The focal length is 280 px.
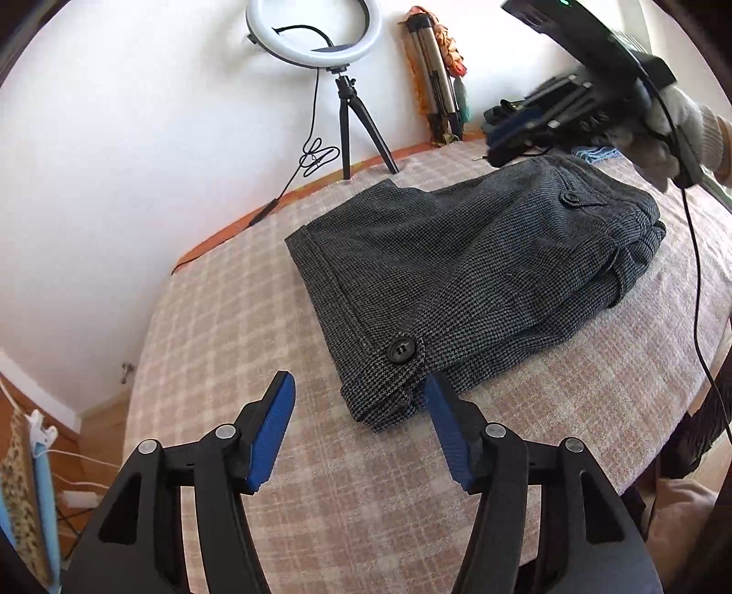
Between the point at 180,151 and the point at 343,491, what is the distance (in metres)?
0.613

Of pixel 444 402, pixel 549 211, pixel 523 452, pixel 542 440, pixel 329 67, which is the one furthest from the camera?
pixel 329 67

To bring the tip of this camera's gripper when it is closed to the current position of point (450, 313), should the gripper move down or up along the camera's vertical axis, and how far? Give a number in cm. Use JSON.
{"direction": "up", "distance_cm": 2.9}

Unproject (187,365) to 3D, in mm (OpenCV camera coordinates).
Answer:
(-210, 76, 289)

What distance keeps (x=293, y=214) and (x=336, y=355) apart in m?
0.318

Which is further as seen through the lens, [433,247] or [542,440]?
[433,247]

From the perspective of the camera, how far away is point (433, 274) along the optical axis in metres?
0.240

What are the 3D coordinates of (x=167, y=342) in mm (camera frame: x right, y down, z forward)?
(-282, 57, 338)

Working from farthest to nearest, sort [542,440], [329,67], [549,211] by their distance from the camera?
[329,67], [549,211], [542,440]

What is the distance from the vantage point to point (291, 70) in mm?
384

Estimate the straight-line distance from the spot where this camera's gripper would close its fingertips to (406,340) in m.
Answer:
0.045

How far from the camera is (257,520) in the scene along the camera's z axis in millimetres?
152

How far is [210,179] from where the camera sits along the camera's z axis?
0.483 meters

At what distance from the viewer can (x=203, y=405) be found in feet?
0.791

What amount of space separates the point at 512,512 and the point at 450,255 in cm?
22.5

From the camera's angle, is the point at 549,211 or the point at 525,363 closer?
the point at 525,363

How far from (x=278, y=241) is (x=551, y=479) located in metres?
0.416

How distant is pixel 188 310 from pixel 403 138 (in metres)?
0.541

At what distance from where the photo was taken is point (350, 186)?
451mm

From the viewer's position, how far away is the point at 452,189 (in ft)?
1.102

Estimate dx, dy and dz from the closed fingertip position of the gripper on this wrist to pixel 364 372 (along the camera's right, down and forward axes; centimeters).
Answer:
(0.3, 0.6, 3.4)

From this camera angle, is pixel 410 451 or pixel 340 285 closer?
pixel 410 451

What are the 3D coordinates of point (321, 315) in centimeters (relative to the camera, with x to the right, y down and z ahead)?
(-3.4, 1.1, 24.3)

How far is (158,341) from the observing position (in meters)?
0.350

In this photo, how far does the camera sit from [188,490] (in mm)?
178

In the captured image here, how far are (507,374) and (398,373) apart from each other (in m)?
0.084

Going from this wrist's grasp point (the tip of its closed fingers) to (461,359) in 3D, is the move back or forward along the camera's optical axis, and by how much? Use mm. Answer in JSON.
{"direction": "forward", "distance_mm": 26}
